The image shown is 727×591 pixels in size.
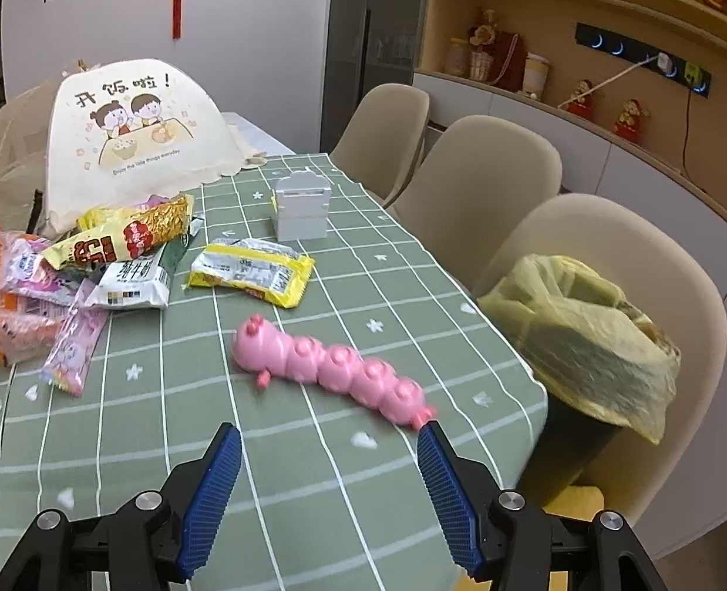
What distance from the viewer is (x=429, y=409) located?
228 mm

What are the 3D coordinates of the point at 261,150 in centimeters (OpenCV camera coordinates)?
(-19.5, -29.2, 66.0)

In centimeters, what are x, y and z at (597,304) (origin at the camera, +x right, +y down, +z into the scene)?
(31.0, 0.2, 40.7)

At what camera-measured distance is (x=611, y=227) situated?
0.40m

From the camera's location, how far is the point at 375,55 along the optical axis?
140.0cm

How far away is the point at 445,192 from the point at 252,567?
952mm

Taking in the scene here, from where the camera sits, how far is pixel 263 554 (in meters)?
0.15

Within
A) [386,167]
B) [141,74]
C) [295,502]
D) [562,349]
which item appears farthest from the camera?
[386,167]

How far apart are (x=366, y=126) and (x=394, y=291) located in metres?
1.16

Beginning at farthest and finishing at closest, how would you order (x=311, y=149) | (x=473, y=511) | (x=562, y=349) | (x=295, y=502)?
1. (x=311, y=149)
2. (x=562, y=349)
3. (x=295, y=502)
4. (x=473, y=511)

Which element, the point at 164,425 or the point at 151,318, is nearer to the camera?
the point at 164,425

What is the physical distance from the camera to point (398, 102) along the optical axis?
1192 mm

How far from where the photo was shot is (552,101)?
3.318 ft

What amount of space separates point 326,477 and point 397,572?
0.07m

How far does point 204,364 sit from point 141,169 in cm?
37.1

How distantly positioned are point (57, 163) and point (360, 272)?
430 mm

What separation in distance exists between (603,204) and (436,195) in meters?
0.59

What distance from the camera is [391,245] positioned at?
0.41 m

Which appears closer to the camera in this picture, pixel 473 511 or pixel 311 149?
pixel 473 511

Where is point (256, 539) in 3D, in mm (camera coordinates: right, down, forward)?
(-54, 127, 153)

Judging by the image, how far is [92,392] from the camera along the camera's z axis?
20.2 cm

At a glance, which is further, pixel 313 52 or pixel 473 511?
pixel 313 52

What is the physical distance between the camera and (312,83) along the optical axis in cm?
182.6
